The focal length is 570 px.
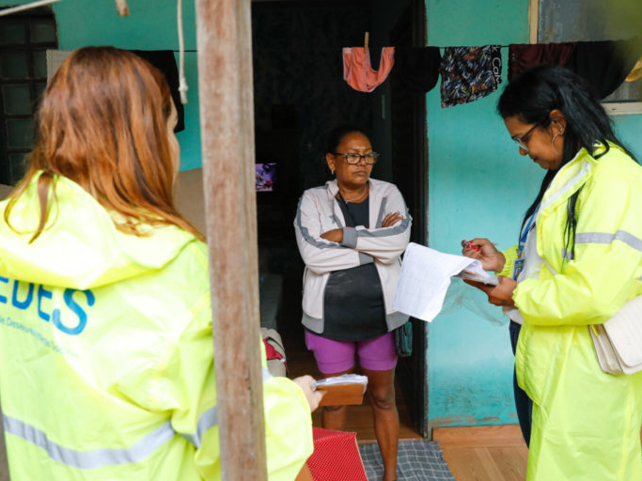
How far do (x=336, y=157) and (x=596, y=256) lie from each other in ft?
4.24

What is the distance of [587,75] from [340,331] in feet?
4.91

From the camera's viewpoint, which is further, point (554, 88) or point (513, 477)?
point (513, 477)

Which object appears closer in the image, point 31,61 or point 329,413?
point 329,413

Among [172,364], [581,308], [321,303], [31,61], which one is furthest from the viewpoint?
[31,61]

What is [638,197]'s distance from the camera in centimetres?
145

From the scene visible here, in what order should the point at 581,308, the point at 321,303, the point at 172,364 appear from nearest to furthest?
the point at 172,364
the point at 581,308
the point at 321,303

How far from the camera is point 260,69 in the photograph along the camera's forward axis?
6089 millimetres

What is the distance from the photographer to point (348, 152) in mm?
2433

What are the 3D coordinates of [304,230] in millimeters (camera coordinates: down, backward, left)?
(-42, -2417, 72)

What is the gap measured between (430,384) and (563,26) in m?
1.88

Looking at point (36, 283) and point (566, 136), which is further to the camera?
point (566, 136)

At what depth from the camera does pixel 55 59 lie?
2.46 metres

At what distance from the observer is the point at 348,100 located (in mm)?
6178

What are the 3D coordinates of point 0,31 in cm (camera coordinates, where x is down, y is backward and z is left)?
(-119, -323, 182)

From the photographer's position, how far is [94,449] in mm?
911

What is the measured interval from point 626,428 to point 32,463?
1.46 metres

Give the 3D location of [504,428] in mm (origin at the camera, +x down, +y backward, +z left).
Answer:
(973, -2954, -946)

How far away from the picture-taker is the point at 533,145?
65.0 inches

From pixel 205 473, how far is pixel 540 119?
49.4 inches

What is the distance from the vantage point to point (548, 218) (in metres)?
1.56

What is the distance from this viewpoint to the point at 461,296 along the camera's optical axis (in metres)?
2.90

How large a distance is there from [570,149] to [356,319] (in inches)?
44.3
